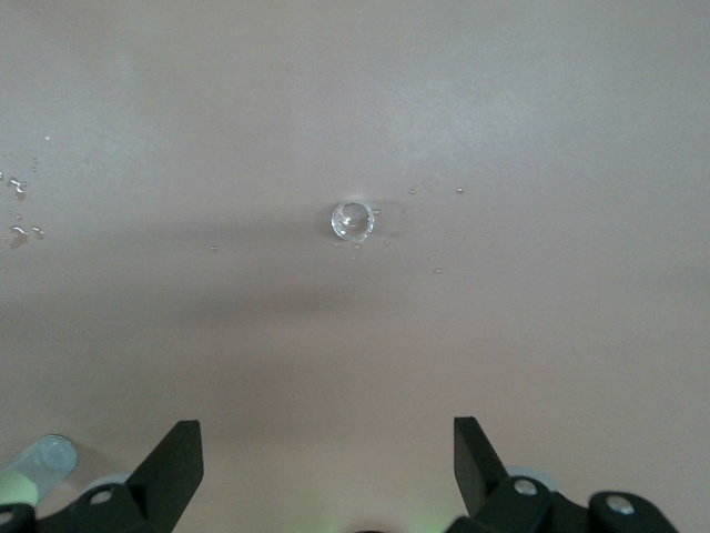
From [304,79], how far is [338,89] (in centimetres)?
4.5

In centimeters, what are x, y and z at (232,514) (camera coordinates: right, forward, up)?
(-20.7, 70.5, -40.8)

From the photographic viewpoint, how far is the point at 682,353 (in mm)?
606

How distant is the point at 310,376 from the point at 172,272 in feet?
0.822

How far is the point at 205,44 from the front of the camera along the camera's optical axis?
0.540 m

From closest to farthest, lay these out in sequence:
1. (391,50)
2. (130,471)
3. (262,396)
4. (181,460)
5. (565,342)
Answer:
(181,460)
(391,50)
(565,342)
(262,396)
(130,471)

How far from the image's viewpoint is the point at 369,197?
57.5 cm

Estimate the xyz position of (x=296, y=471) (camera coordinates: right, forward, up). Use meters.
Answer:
(-0.096, 0.680, -0.323)

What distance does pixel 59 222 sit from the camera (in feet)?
1.977

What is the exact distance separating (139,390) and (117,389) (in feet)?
0.116

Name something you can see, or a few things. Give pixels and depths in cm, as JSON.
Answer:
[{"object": "cup", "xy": [352, 221], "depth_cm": 58.4}]

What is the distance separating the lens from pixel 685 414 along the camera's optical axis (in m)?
0.627

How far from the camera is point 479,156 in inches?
21.91

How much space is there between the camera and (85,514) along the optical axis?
0.096 metres

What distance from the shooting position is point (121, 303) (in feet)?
2.056

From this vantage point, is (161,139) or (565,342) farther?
(565,342)

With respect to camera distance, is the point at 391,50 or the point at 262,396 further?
the point at 262,396

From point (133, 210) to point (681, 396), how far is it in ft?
2.723
